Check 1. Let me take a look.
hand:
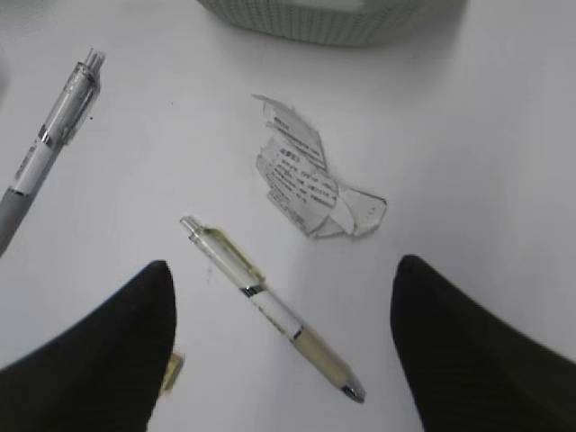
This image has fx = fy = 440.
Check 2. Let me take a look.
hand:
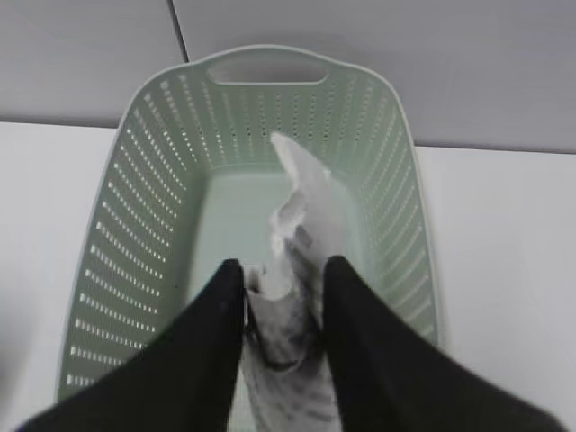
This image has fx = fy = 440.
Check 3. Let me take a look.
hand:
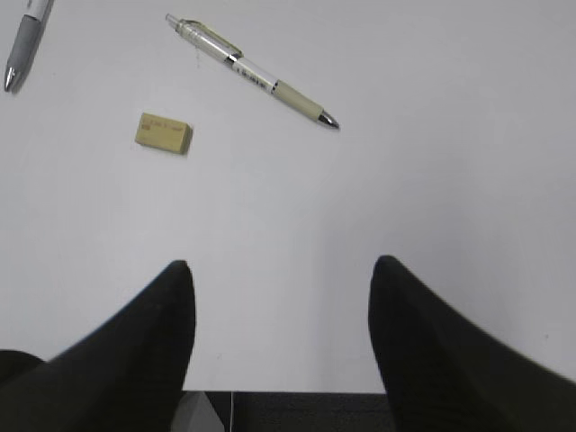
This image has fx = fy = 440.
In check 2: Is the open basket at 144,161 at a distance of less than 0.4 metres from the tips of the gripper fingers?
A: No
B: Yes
B
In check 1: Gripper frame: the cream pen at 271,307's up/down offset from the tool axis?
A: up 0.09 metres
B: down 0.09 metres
B
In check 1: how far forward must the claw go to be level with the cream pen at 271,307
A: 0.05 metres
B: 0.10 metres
B
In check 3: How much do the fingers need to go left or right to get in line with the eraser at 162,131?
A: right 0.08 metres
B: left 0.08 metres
B
